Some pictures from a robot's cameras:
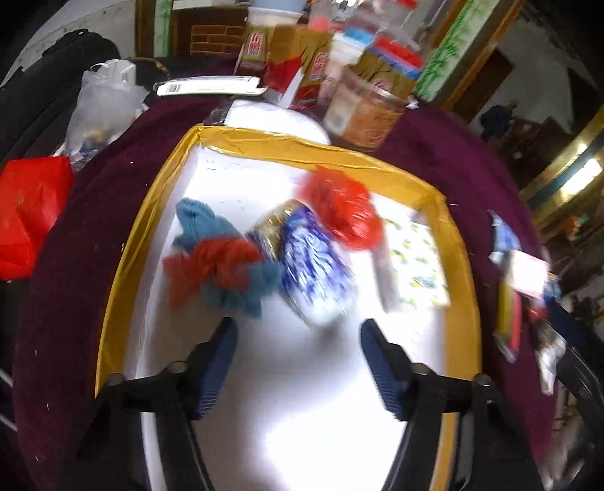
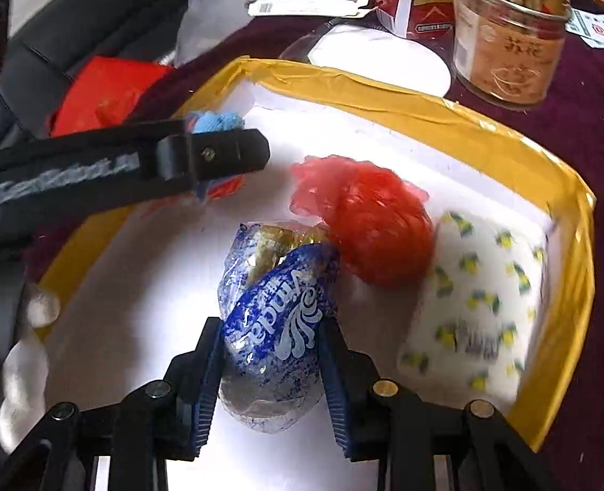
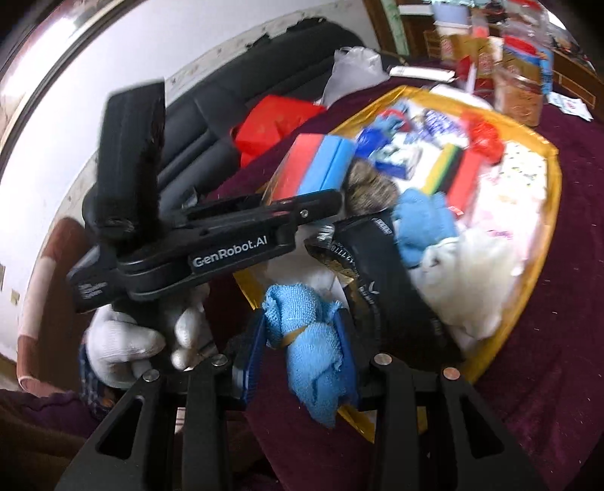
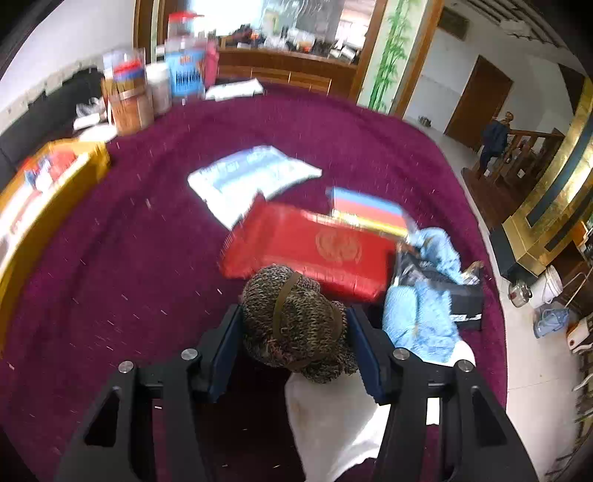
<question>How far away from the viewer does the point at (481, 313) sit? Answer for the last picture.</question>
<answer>158 mm.</answer>
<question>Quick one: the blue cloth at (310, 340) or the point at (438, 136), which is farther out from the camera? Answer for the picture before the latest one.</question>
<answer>The point at (438, 136).</answer>
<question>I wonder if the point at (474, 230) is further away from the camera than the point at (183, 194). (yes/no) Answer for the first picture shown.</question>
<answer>Yes.</answer>
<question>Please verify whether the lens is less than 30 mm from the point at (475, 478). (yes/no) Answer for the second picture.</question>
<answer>No.</answer>
